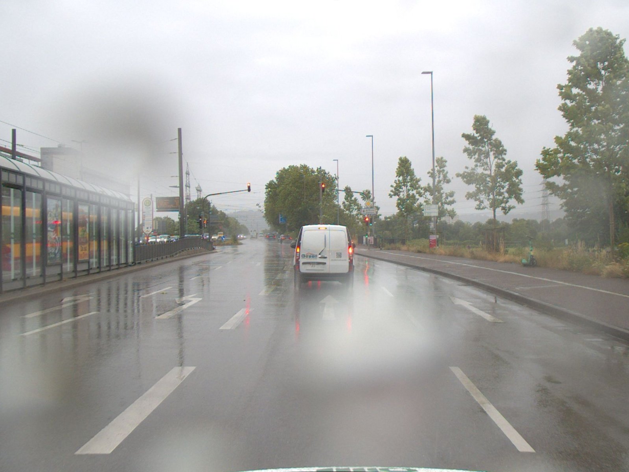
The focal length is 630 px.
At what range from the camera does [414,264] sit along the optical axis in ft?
103

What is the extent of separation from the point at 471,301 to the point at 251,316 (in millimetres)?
5701

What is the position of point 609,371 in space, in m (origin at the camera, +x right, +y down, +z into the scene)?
(3.35, 1.46, 7.13)

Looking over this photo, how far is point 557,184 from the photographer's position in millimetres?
23730

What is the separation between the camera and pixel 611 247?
21181 millimetres

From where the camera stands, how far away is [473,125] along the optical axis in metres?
35.9

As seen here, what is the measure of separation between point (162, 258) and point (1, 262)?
65.0ft

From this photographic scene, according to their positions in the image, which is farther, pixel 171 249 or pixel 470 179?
pixel 171 249

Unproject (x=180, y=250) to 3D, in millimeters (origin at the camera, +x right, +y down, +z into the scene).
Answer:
(-8722, 893, 41740)

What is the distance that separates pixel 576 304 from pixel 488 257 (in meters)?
19.7

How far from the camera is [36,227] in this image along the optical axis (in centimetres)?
1696

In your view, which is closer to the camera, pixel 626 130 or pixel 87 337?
pixel 87 337

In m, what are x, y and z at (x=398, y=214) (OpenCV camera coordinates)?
(8.05, -2.00, 60.50)

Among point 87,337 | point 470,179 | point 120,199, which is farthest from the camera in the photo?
point 470,179

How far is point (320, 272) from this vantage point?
17648 mm

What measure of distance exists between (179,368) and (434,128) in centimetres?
3949

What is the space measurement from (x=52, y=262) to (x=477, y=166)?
24.4m

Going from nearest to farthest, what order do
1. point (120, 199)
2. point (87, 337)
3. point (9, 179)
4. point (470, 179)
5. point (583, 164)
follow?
point (87, 337), point (9, 179), point (583, 164), point (120, 199), point (470, 179)

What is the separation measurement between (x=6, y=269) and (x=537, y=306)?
40.3ft

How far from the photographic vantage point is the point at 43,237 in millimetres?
17550

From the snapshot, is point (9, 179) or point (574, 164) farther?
point (574, 164)

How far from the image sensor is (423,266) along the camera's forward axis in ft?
95.1

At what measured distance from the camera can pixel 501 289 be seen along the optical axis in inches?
669
